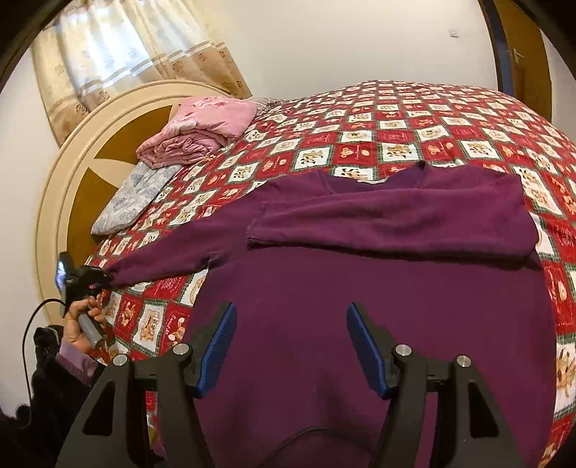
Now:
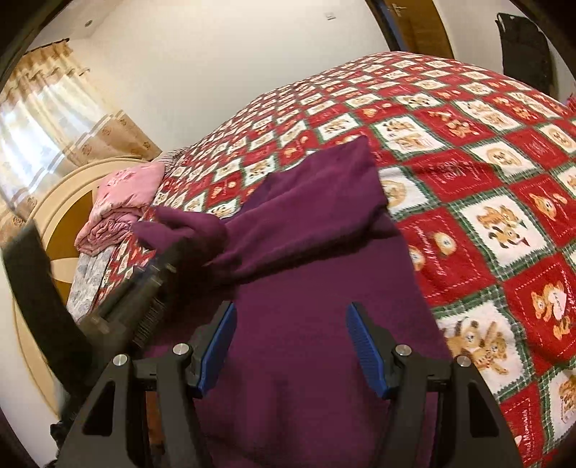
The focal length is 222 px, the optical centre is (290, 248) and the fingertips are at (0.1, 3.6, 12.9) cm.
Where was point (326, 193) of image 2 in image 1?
[487, 208]
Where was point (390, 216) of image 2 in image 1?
[537, 254]
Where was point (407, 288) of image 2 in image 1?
[538, 314]
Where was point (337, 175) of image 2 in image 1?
[495, 197]
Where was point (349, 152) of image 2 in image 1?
[506, 182]
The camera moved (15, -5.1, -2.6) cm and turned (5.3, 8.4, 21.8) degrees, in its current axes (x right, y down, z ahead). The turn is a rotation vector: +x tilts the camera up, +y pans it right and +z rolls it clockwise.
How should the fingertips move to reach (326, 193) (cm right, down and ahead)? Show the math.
Match in image 1: (487, 208)
Lens distortion: too large to triangulate
Estimated depth ~ 26.4 cm
Right of the camera ~ 4.4 cm
Down from the camera ~ -6.7 cm
Offset = (right, down, depth) - fingertips = (4.4, -6.7, 26.4) - (0.1, 3.6, 12.9) = (4.3, -10.3, 13.5) cm
Between the fingers? no
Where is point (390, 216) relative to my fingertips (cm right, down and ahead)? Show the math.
Match in image 1: (537, 254)
Lens distortion: too large to triangulate
Estimated depth ~ 19.5 cm
Right of the camera ~ 9.5 cm
Down from the camera ~ -3.0 cm
Offset = (right, down, depth) - fingertips = (9.5, -3.0, 19.5) - (0.1, 3.6, 12.9) = (9.4, -6.6, 6.6) cm
Between the fingers? no
